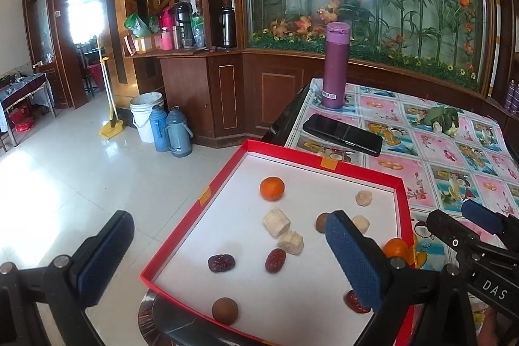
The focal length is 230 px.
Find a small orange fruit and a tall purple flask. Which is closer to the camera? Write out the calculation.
Small orange fruit: at (273, 187), depth ~ 27.9 cm
Tall purple flask: at (337, 31), depth ~ 45.3 cm
Depths: 27.9 < 45.3
Answer: small orange fruit
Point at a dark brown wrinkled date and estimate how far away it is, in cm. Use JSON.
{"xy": [220, 263], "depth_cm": 20.4}
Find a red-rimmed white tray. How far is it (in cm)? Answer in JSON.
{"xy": [295, 309], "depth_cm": 16.8}
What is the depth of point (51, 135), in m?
2.24
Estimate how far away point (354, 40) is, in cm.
117.7
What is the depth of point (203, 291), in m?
0.19
